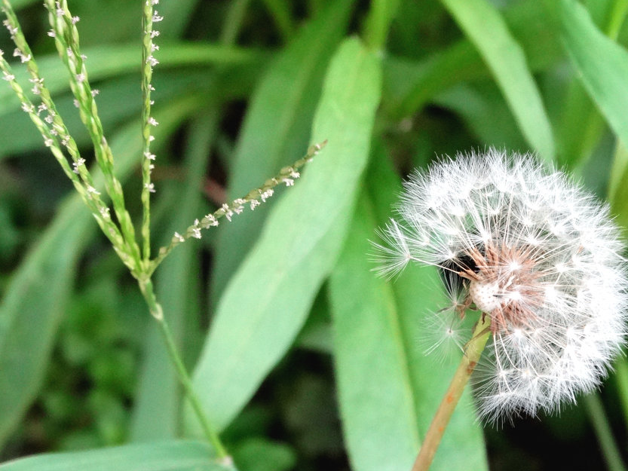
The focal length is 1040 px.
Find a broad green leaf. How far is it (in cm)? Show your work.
Pixel: (292, 244)
Edges: (215, 424), (376, 57)
Size in pixels = sqrt((376 - 215)^2 + (424 - 57)^2) = 401 px
Physical size: about 8.0 cm
Depth = focal length * physical size / size in pixels = 1040 * 8.0 / 401 = 20.7 cm
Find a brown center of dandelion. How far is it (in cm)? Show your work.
Pixel: (503, 283)
Edges: (479, 246), (529, 323)
Size in pixels = sqrt((529 - 479)^2 + (323 - 246)^2) = 92 px
Physical size: about 1.4 cm
Depth = focal length * physical size / size in pixels = 1040 * 1.4 / 92 = 15.8 cm
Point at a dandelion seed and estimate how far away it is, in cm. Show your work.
Pixel: (519, 273)
Edges: (446, 162), (593, 386)
Size in pixels = sqrt((593 - 446)^2 + (386 - 162)^2) = 268 px
Physical size: about 4.3 cm
Depth = focal length * physical size / size in pixels = 1040 * 4.3 / 268 = 16.7 cm
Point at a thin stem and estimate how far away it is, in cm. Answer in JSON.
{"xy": [146, 79], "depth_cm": 14.9}
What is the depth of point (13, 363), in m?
0.266
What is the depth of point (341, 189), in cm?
20.2
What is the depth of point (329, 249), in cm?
21.1
